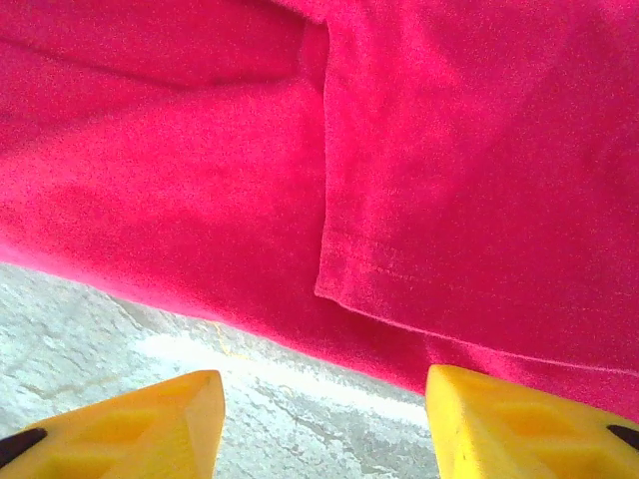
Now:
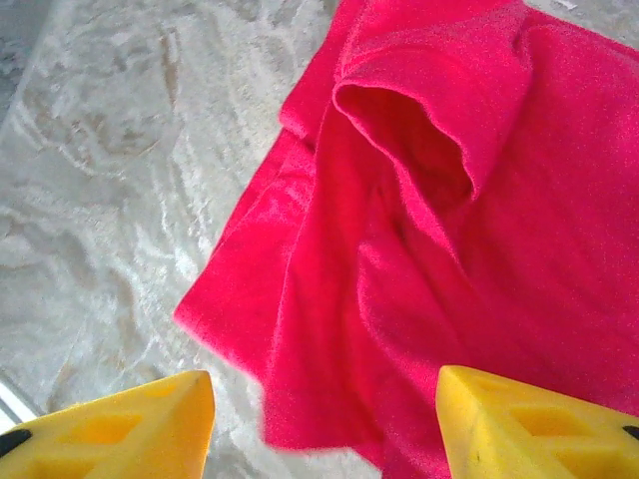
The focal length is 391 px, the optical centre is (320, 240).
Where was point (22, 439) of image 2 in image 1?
on the gripper
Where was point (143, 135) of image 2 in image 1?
out of view
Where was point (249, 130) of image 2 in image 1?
out of view
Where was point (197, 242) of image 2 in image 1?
out of view
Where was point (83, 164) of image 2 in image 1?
out of view
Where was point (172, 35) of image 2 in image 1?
out of view
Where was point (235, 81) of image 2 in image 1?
out of view
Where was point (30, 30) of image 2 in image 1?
out of view
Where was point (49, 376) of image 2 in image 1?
out of view
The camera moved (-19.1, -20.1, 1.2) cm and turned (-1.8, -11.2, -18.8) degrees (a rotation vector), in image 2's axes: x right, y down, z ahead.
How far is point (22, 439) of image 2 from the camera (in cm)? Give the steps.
In image 1: it moves with the camera, so can't triangulate
Depth by eye ~ 6.2 cm
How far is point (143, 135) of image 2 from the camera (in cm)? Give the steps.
In image 1: out of view, so can't triangulate
Depth by eye ~ 25.5 cm
